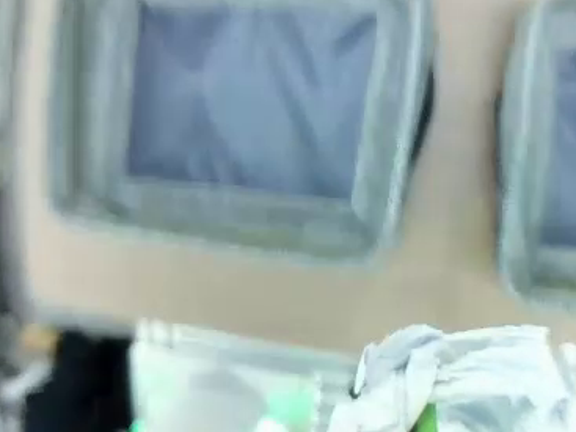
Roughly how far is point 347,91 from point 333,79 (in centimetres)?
1.5

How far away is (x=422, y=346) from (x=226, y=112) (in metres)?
0.364

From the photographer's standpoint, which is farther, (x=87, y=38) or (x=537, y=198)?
(x=87, y=38)

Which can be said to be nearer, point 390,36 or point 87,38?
point 390,36

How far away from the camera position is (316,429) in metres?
0.649

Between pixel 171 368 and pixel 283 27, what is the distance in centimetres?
44.9

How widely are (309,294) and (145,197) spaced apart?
17.1cm

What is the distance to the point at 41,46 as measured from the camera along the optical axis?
519 mm

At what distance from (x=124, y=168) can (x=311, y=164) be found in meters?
0.174

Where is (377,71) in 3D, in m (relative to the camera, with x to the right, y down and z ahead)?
(0.066, -0.112, 0.428)

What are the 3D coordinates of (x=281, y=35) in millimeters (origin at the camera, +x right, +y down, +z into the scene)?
(-8, -145, 445)

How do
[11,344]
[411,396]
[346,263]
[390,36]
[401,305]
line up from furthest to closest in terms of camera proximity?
1. [11,344]
2. [401,305]
3. [390,36]
4. [346,263]
5. [411,396]

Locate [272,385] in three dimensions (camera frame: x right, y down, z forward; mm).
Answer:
(-22, 201, 662)

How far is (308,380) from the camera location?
0.646 metres

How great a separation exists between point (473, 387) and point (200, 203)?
380 millimetres

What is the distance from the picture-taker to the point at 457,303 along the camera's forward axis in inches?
17.59

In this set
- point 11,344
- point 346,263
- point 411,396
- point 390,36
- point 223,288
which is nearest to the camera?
point 411,396

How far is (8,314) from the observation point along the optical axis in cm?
171.7

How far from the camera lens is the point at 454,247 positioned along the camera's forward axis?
17.30 inches

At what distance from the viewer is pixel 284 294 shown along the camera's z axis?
0.490 m

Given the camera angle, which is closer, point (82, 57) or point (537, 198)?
point (537, 198)

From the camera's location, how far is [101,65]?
0.481 metres

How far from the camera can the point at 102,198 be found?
1.647ft
